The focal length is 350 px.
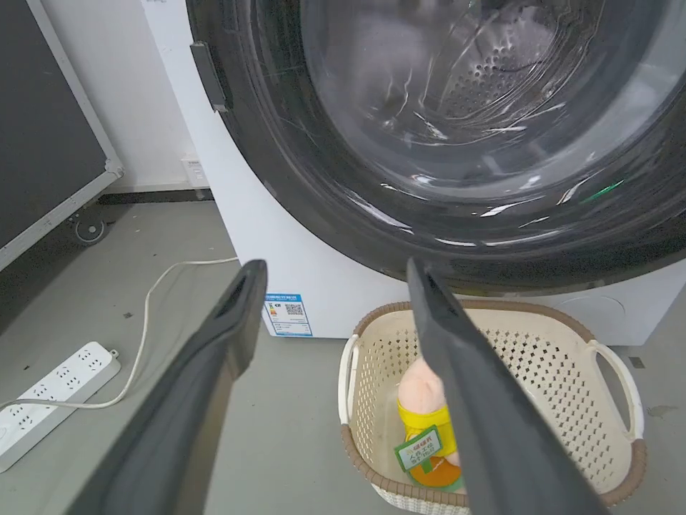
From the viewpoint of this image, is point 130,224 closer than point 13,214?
No

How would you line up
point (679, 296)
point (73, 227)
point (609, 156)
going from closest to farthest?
point (609, 156)
point (679, 296)
point (73, 227)

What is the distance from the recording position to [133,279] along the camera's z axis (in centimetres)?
88.6

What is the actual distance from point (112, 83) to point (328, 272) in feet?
2.959

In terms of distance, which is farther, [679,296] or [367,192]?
[679,296]

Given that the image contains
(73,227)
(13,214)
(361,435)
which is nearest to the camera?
(361,435)

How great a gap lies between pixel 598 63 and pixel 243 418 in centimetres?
64.9

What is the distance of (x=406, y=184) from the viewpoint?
403 millimetres

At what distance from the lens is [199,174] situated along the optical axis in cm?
106.7

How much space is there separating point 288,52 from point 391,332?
373mm

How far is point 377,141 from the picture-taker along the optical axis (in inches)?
15.69

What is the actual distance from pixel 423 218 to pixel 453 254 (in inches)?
2.13

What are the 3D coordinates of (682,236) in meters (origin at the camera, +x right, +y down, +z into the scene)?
(0.331, -0.020, 0.324)

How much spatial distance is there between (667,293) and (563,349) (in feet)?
0.539

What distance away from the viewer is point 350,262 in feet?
1.589

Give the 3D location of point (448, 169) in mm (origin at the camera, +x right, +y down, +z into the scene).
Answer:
(122, -103, 401)

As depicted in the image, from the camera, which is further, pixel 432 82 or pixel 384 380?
pixel 384 380

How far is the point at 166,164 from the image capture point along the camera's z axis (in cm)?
108.6

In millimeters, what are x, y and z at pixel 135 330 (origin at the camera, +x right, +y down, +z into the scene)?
(-447, 156, 746)

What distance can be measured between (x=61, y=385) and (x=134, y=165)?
2.398 feet

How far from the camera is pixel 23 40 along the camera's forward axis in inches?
29.64

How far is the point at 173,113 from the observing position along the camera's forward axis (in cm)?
96.6

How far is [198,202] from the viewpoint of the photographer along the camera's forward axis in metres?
1.157
